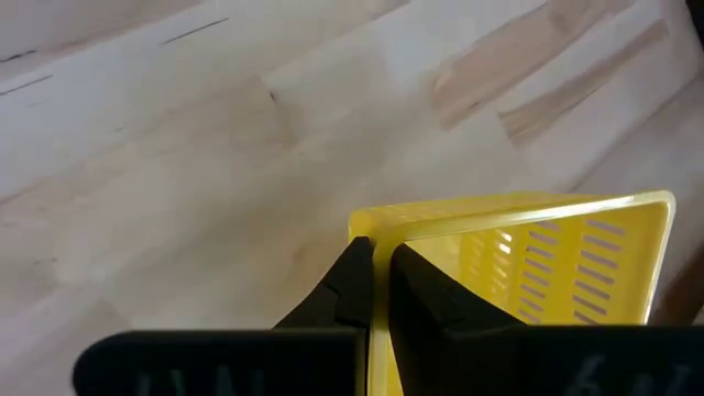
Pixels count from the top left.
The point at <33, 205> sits 16 centimeters from the camera.
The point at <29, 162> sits 16 centimeters from the camera.
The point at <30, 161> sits 16 centimeters from the camera.
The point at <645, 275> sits 14 centimeters from the camera.
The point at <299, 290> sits 20 centimeters from the camera.
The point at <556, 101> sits 29 centimeters from the camera.
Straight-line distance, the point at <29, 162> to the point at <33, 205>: 2 centimeters.
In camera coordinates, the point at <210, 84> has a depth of 19 centimeters.
